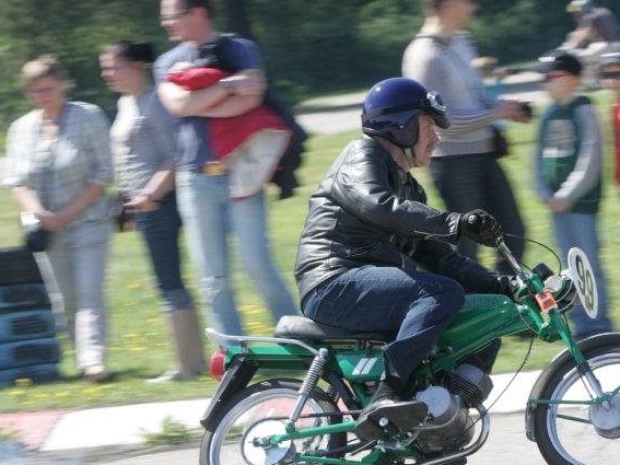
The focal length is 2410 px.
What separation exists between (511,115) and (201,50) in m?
1.94

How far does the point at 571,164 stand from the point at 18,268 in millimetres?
3600

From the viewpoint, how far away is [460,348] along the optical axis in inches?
388

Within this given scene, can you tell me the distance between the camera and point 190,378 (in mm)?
14963

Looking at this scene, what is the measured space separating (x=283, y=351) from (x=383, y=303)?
55cm

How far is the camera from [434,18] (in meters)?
14.6

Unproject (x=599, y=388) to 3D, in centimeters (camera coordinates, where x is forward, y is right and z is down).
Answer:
(969, 117, 63)

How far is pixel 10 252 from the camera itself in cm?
1540

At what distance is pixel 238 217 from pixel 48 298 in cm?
208

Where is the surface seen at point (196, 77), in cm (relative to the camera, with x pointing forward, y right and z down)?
(1374, -65, -89)

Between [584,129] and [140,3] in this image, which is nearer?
[584,129]

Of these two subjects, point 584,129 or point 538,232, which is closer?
point 584,129

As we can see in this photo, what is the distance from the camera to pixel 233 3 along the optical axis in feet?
175

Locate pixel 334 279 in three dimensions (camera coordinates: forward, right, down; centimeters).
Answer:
(981, 10, 19)

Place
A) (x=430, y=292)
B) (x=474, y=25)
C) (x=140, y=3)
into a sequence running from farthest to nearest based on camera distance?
(x=474, y=25) > (x=140, y=3) > (x=430, y=292)

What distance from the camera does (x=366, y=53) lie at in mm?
68483

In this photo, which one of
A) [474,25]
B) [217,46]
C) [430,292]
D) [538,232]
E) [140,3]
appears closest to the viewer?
[430,292]

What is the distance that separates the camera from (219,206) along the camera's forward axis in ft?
46.4

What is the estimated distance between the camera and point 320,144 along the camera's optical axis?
126 ft

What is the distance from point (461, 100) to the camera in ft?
47.6

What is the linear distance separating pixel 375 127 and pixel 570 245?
5.37 m

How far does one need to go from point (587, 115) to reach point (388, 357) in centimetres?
525

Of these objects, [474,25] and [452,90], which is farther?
[474,25]
